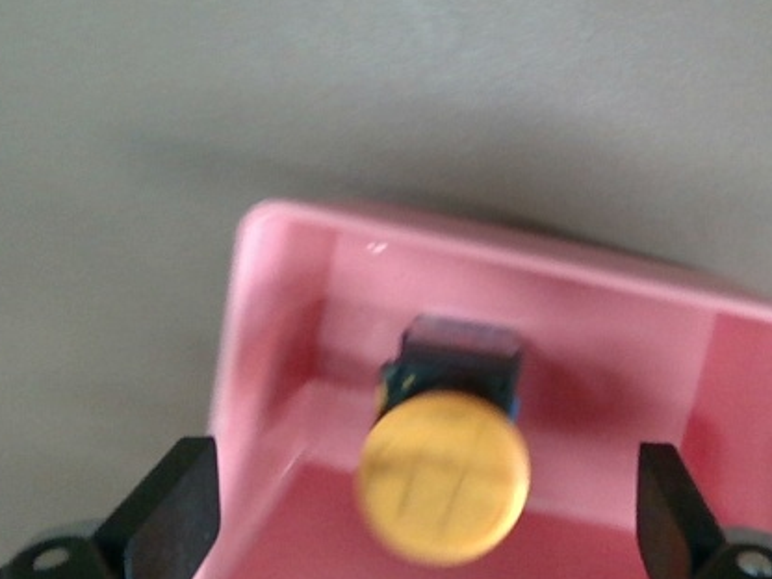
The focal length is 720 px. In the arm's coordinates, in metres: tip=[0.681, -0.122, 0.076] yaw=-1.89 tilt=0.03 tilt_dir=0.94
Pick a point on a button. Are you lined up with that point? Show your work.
Button: at (442, 477)
Going straight down, the gripper lands at: (434, 460)
Gap right in the picture ≈ 0.003 m
Gap up in the picture ≈ -0.001 m
Picture right, in the arm's axes = (cos(yaw), sin(yaw)) = (cos(-1.89), sin(-1.89)) = (-0.314, -0.949)
Picture up, in the arm's axes = (-sin(yaw), cos(yaw)) = (0.949, -0.314)
Move = gap right * picture right + gap up * picture up = 0.003 * (-0.314, -0.949) + (-0.001) * (0.949, -0.314) = (-0.002, -0.003) m
Goal = tip + move = (0.681, -0.122) + (-0.002, -0.003) = (0.679, -0.125) m
Distance to move = sqrt((-0.002)^2 + (-0.003)^2) = 0.004 m
Lined up (within 0.02 m)? 0.004 < 0.02, so yes
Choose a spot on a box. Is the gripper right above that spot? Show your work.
Box: at (756, 401)
Going straight down, the gripper lands at: (434, 460)
Gap right in the picture ≈ 0.087 m
Gap up in the picture ≈ -0.002 m
Picture right, in the arm's axes = (cos(yaw), sin(yaw)) = (cos(-1.89), sin(-1.89)) = (-0.314, -0.949)
Picture up, in the arm's axes = (-sin(yaw), cos(yaw)) = (0.949, -0.314)
Move = gap right * picture right + gap up * picture up = 0.087 * (-0.314, -0.949) + (-0.002) * (0.949, -0.314) = (-0.029, -0.082) m
Goal = tip + move = (0.681, -0.122) + (-0.029, -0.082) = (0.652, -0.204) m
Distance to move = sqrt((-0.029)^2 + (-0.082)^2) = 0.087 m
Lined up (within 0.02 m)? 0.087 >= 0.02, so no
